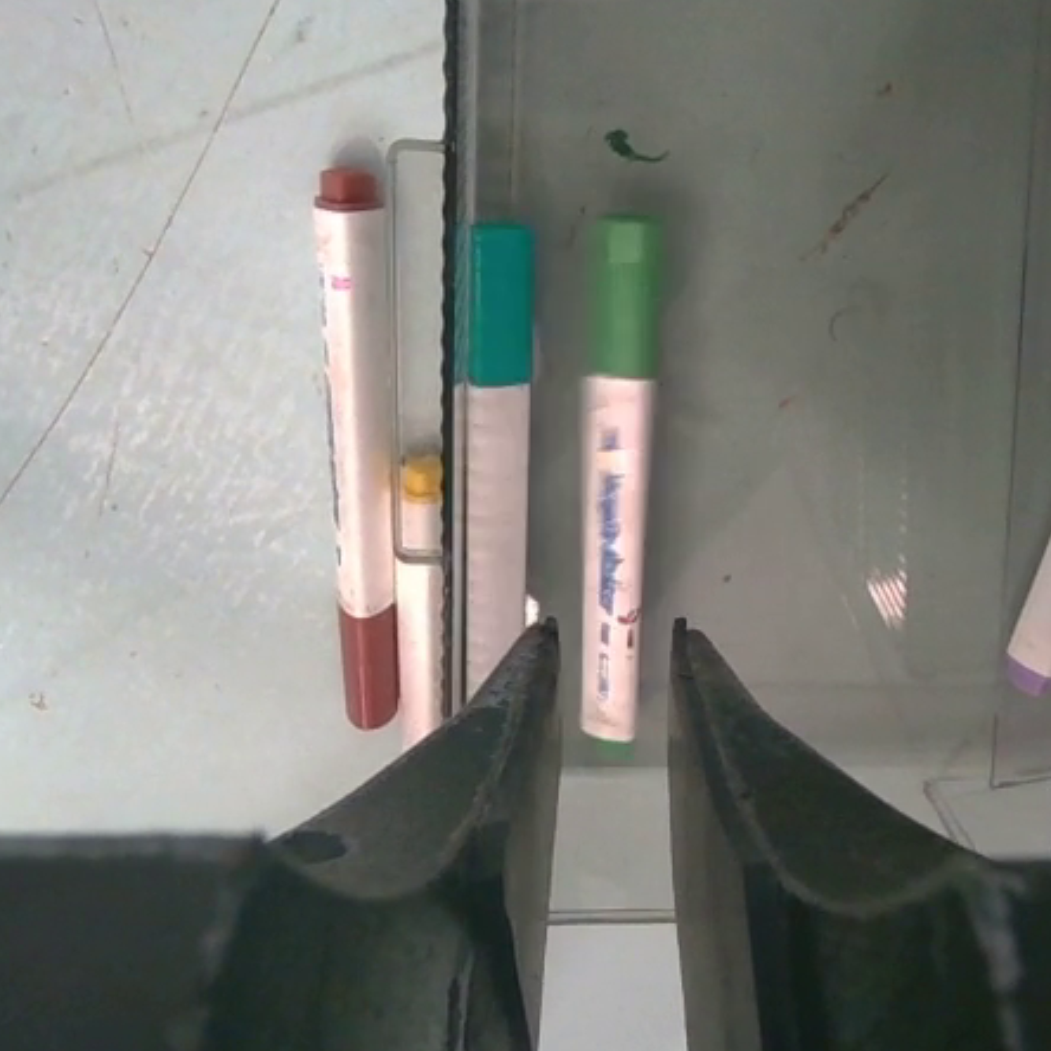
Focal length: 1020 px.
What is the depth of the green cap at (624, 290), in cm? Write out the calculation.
Real size ≈ 3.2 cm
Edge pixels: (623, 377), (626, 216)
Size in the image = √((626 − 623)² + (377 − 216)²) = 161 px
Distance from the camera = focal length × real size ÷ size in the image = 1020 × 3.2 ÷ 161 = 20.3 cm
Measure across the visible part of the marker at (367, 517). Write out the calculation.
Real size ≈ 12.2 cm
Edge pixels: (346, 168), (381, 725)
Size in the image = √((381 − 346)² + (725 − 168)²) = 558 px
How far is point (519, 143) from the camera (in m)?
0.198
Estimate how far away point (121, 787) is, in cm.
24.8
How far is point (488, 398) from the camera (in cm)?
20.3
